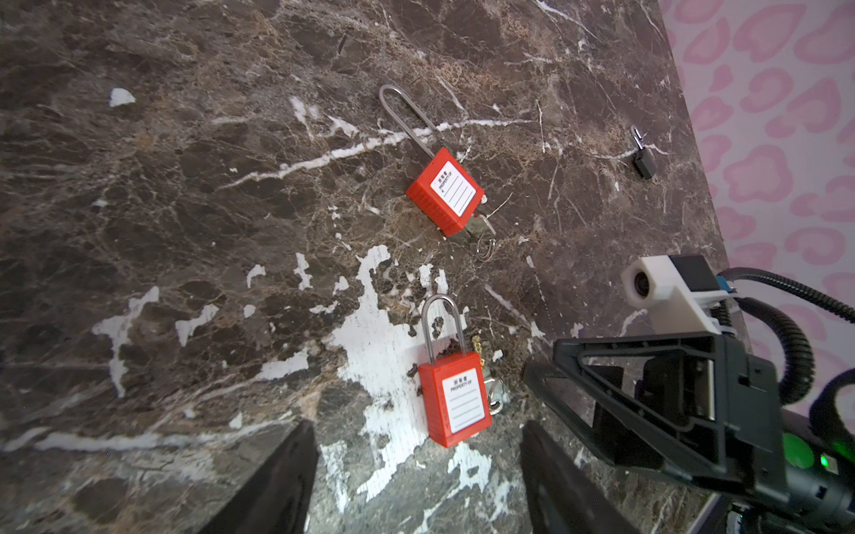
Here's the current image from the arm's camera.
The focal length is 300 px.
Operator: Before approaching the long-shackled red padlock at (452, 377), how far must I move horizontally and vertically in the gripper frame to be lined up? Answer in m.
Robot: 0.025 m to the right; 0.055 m down.
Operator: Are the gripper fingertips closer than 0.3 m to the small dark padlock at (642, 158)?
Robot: No.
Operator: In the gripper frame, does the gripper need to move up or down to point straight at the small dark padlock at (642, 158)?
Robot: Up.
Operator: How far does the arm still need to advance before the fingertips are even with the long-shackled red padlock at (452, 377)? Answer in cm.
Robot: Approx. 7.8 cm.
